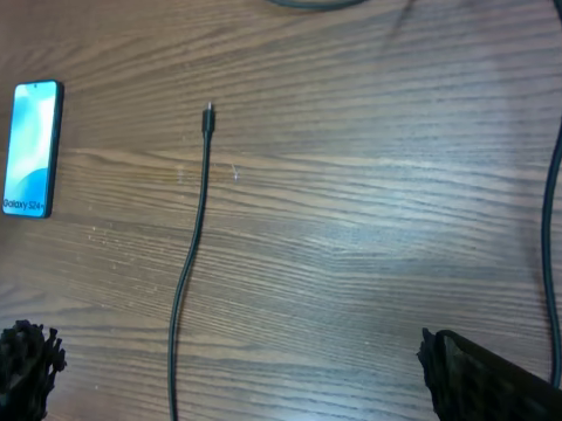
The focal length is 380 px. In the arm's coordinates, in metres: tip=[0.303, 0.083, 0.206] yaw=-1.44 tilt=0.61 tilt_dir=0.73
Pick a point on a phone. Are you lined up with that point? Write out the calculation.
Phone: at (36, 104)
Spot straight below the gripper: (350, 270)
Gap right in the image ~ -0.347 m
Gap up in the image ~ 0.175 m
Image right, in the arm's axes = (cos(yaw), sin(yaw)) = (cos(-1.44), sin(-1.44)) = (0.130, -0.991)
Image up, in the arm's axes = (-sin(yaw), cos(yaw)) = (0.991, 0.130)
Move = gap right * image right + gap up * image up = -0.347 * (0.130, -0.991) + 0.175 * (0.991, 0.130) = (0.128, 0.367) m
Goal = tip + move = (0.303, 0.083) + (0.128, 0.367) = (0.431, 0.450) m
Distance to move = sqrt(0.128**2 + 0.367**2) = 0.389 m
Lined up (within 0.02 m)? 0.389 >= 0.02, so no
